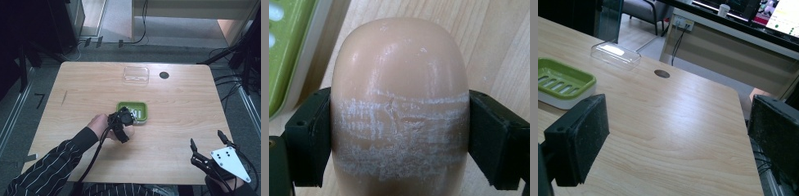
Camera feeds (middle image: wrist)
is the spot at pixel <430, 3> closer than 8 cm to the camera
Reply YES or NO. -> NO
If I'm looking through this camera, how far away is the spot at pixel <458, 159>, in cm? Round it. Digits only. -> 8
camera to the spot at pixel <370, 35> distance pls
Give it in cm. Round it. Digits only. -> 7
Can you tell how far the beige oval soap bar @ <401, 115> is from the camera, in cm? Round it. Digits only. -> 7
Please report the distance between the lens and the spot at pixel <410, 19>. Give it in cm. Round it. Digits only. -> 8
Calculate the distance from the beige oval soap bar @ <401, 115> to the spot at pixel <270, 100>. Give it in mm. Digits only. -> 75
